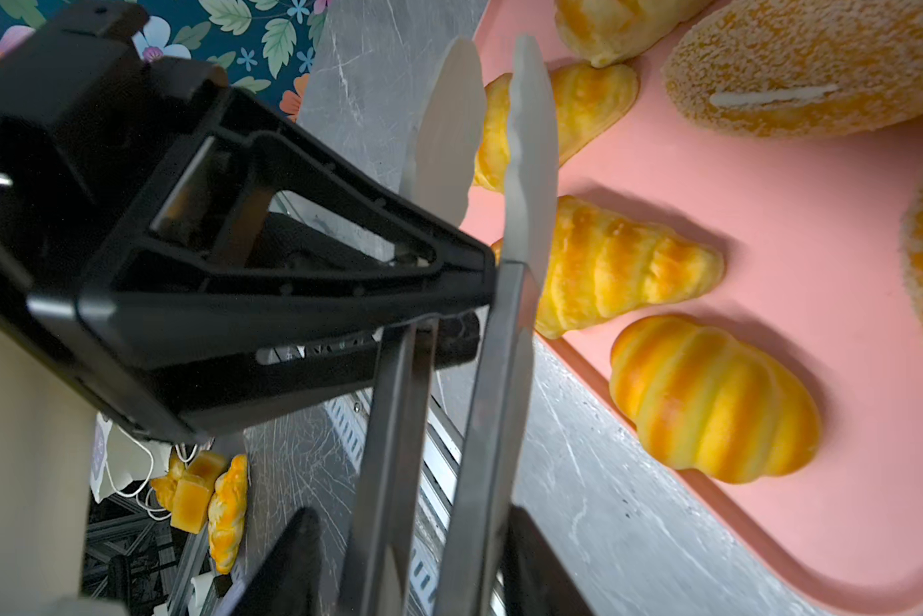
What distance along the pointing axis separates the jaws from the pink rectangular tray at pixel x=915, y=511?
58 millimeters
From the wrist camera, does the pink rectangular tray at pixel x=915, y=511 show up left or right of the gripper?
right
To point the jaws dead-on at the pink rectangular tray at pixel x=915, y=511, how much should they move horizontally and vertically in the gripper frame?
209 millimeters to the right, 77 millimeters down
